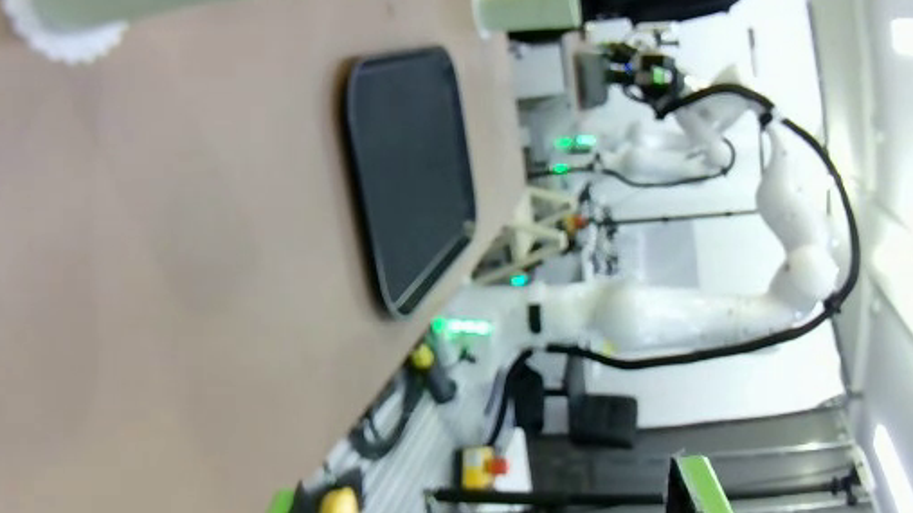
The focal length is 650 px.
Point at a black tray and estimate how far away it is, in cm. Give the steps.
Position in the image: (404, 101)
Endpoints: (393, 55), (429, 288)
Apparent size = √((429 − 393)² + (288 − 55)²) = 236 px
Physical size ≈ 25.8 cm
Distance from the camera = focal length × physical size / apparent size = 650 × 25.8 / 236 = 71.1 cm
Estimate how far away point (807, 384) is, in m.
3.82
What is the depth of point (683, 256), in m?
3.54
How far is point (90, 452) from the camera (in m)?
0.31
